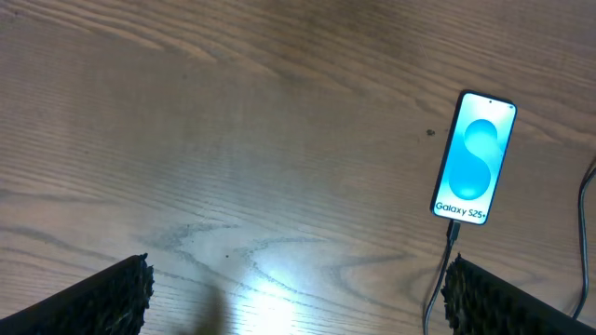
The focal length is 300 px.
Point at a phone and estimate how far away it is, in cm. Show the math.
Pixel: (482, 121)
Edge pixels: (456, 219), (490, 95)
Size in the image = √((490 - 456)² + (219 - 95)²) = 129 px
Physical size ≈ 16.1 cm
Distance = focal length · physical size / size in the image = 300 · 16.1 / 129 = 37.4 cm
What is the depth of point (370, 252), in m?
0.383
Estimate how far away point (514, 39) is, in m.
0.376
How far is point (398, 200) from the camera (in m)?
0.381
